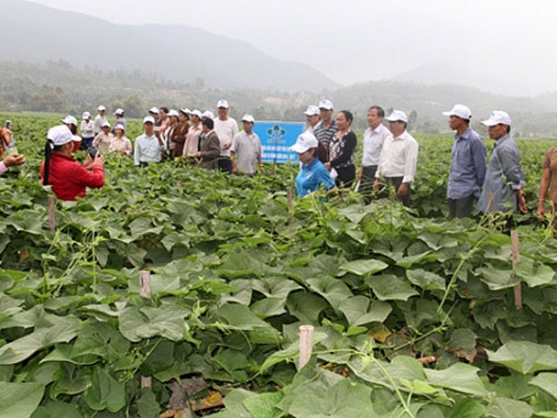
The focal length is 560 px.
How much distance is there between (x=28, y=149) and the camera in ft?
32.8

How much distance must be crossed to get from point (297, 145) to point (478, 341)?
9.03 feet

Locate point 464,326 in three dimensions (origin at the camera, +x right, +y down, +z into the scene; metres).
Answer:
(0.93, 0.59, 2.82)

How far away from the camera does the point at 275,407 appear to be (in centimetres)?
167

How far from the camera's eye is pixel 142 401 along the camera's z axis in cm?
201

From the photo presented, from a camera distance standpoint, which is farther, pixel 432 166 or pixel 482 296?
pixel 432 166

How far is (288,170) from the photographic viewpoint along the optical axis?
939cm

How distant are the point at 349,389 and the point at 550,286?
174 cm

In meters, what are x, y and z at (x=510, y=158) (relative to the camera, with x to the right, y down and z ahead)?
(2.21, -0.48, 5.39)

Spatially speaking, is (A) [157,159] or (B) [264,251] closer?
(B) [264,251]

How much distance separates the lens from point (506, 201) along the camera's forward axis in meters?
5.51

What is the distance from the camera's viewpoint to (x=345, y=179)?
700cm

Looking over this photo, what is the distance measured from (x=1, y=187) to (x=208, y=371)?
3.25 metres

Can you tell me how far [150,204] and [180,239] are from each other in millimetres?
1062

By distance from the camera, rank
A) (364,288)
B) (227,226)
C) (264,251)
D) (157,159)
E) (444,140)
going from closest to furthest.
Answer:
(364,288), (264,251), (227,226), (157,159), (444,140)

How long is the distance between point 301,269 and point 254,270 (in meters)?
0.25

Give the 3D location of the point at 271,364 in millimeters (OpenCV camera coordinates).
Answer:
(-23, 523, 1898)

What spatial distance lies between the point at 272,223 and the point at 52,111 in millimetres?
78782

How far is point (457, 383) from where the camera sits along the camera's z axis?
1.66 meters

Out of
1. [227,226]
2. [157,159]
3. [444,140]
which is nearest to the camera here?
[227,226]

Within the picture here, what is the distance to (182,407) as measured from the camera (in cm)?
211

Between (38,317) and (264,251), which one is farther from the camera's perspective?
(264,251)

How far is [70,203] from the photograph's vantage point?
168 inches
